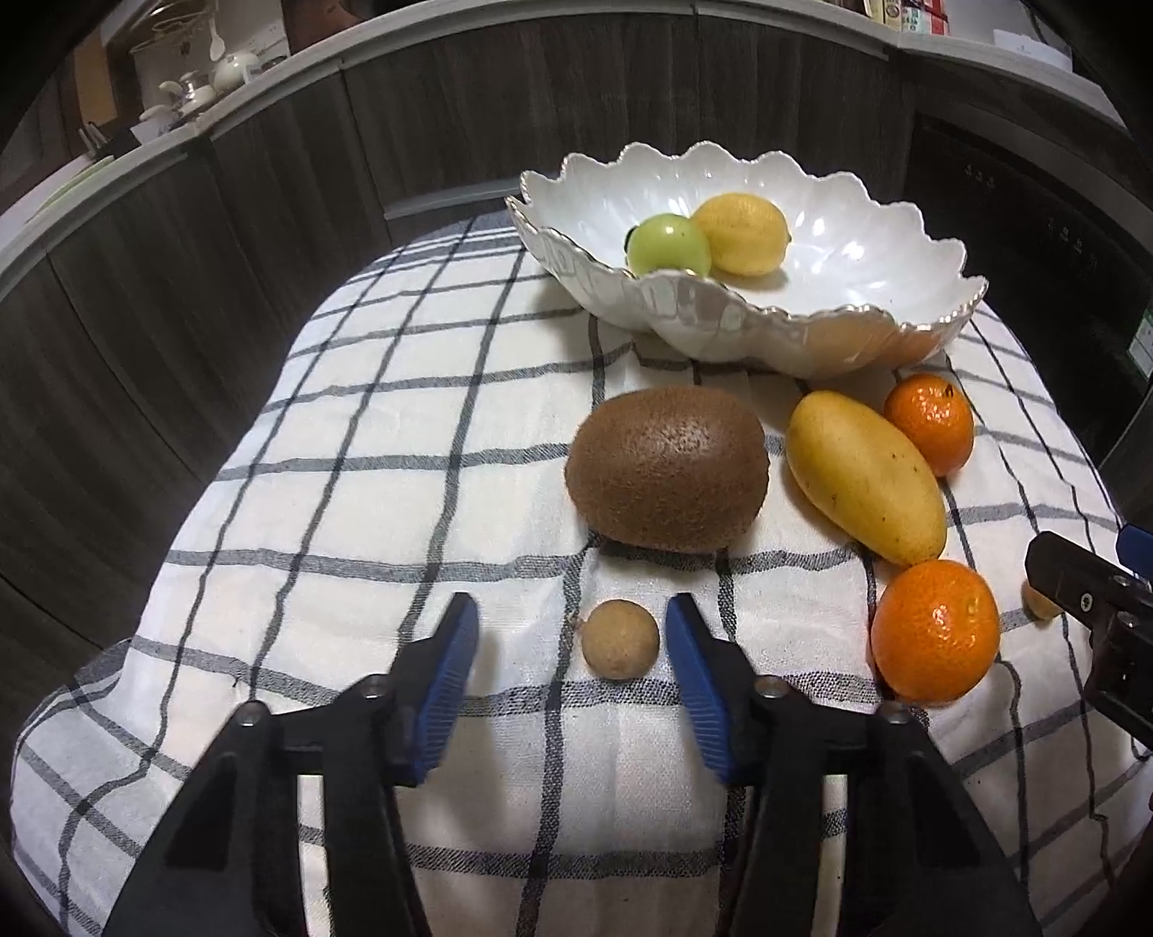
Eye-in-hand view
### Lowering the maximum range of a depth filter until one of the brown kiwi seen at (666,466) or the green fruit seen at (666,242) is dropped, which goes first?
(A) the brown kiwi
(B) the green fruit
B

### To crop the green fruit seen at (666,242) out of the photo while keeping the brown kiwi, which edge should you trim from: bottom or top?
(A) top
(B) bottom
A

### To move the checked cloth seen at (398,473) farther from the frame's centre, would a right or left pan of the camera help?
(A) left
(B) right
B

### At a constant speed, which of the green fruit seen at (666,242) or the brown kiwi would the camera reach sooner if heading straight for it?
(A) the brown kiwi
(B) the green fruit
A

